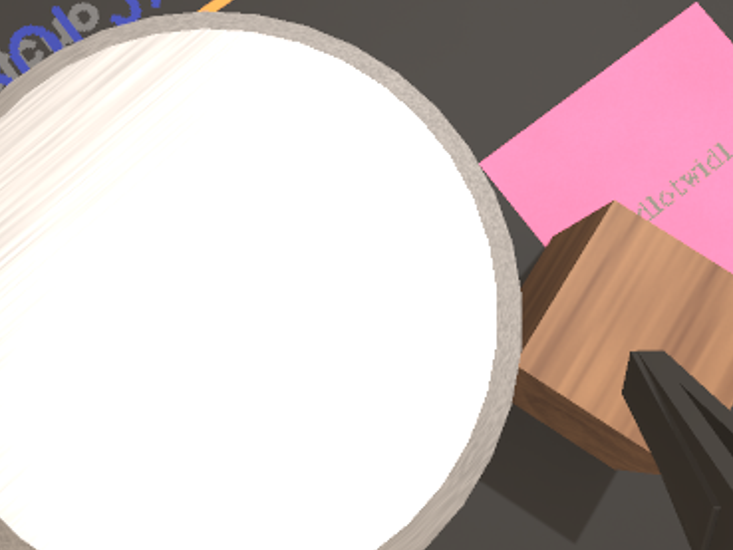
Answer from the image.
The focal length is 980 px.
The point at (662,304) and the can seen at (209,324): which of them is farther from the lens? point at (662,304)
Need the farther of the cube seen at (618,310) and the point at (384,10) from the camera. point at (384,10)
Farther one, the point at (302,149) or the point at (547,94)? point at (547,94)
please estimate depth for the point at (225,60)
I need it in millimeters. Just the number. 115
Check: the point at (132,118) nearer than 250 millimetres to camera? yes
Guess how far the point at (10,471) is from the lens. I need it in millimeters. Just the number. 105
